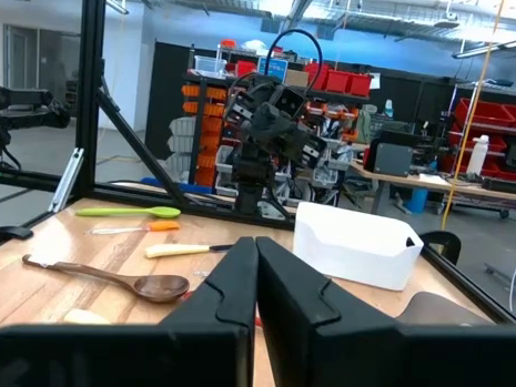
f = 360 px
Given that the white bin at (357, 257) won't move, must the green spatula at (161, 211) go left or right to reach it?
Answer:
Right
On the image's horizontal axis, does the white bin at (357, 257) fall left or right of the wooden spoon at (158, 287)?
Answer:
Right
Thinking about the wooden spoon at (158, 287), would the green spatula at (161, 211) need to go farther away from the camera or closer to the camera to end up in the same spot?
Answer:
Closer
